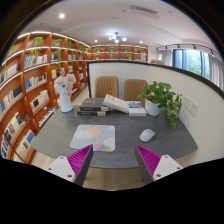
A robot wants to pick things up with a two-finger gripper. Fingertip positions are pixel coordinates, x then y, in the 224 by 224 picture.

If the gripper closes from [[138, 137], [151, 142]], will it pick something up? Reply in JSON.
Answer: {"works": false, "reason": "slips"}

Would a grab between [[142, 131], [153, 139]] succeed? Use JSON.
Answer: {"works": true}

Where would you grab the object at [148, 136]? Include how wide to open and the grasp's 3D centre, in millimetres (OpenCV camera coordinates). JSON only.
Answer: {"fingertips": [[140, 134], [153, 139]], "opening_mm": 84, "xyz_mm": [204, 147, 474]}

